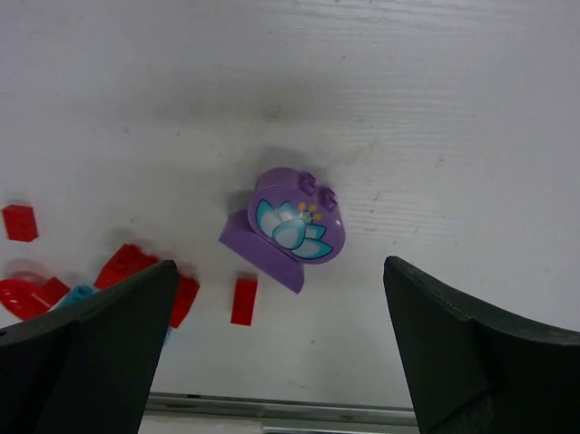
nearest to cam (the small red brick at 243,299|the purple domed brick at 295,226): The purple domed brick
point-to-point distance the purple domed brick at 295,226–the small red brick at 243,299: 8.3 centimetres
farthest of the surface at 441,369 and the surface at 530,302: The surface at 530,302
